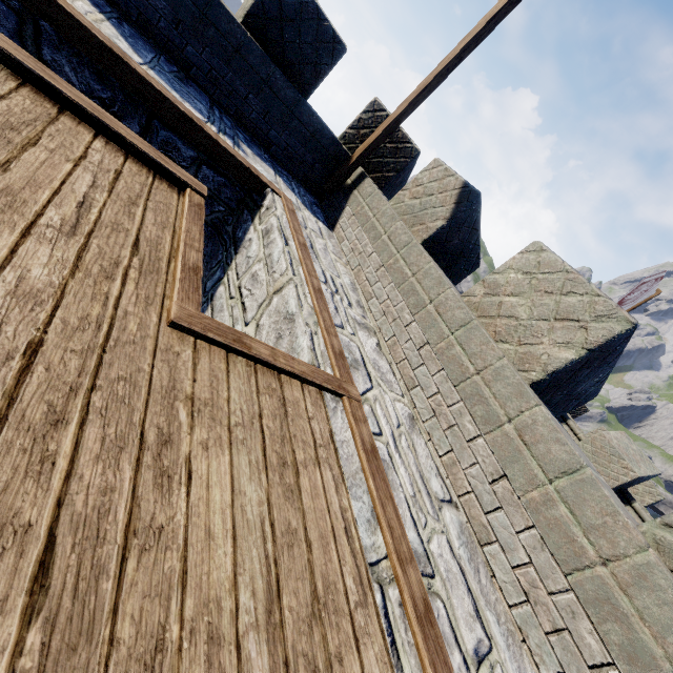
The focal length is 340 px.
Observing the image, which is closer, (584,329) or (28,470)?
(28,470)

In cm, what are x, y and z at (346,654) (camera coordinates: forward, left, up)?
(129, -4, -122)

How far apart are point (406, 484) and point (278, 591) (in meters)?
1.39

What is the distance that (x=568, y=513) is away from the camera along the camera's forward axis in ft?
7.82

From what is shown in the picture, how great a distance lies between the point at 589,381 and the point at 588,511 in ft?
4.99

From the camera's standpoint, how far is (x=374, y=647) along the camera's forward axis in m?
1.41

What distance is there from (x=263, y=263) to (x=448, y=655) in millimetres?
3489

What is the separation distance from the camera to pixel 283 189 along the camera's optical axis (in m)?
5.11

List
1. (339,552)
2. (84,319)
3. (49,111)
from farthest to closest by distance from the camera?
(49,111) → (339,552) → (84,319)

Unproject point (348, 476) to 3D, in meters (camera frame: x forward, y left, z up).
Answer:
(1.98, -0.07, -0.82)

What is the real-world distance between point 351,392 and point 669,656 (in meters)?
2.30

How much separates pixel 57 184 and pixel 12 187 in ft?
0.81

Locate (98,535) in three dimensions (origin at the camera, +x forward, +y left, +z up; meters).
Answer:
(0.95, 0.67, -0.56)

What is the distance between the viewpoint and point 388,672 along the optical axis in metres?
1.38

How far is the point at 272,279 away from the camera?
11.5 feet

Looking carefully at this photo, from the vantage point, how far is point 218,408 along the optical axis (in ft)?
5.11

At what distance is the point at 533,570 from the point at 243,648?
2266 millimetres

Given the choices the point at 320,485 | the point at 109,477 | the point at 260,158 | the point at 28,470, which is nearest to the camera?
the point at 28,470

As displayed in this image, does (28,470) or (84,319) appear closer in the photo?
(28,470)

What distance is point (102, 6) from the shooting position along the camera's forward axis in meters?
3.94

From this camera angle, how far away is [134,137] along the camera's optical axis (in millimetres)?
2369

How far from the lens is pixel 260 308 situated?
11.3 feet
